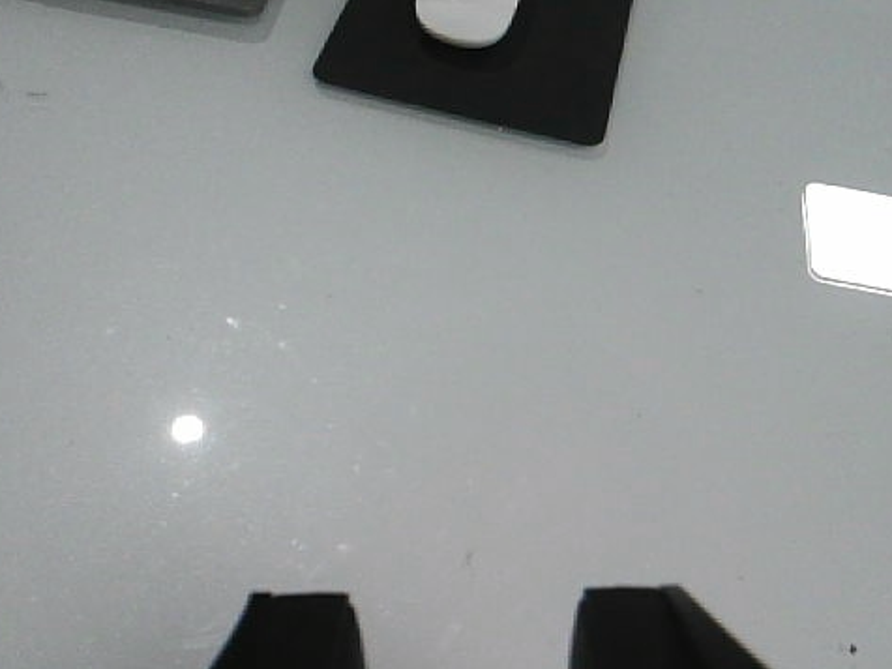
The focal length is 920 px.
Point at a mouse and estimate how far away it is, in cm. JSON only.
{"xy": [465, 15], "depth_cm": 52.2}
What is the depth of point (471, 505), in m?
0.371
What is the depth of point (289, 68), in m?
0.510
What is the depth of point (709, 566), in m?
0.367
